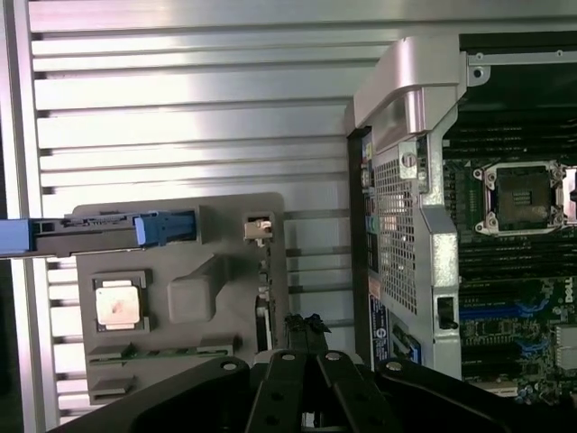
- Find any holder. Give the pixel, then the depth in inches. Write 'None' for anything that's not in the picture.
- <181, 236>, 11.9in
